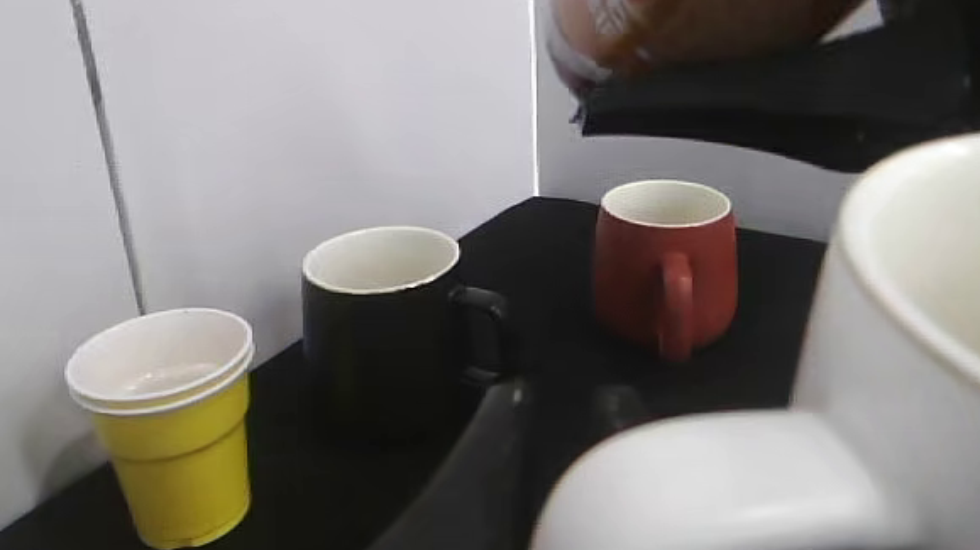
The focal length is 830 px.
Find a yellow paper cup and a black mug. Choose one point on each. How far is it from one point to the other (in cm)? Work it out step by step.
Yellow paper cup: pixel (163, 422), depth ≈ 32.6 cm
Black mug: pixel (391, 320), depth ≈ 39.7 cm
Difference in the image plane ≈ 8.2 cm
Depth difference = 39.7 - 32.6 = 7.1 cm
Total distance = sqrt(difference in the image plane^2 + depth difference^2) = sqrt(8.2^2 + 7.1^2) = 10.8 cm
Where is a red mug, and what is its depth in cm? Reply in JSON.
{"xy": [664, 263], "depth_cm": 46.1}
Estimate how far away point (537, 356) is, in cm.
49.1
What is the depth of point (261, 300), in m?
0.486
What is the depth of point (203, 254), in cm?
44.5
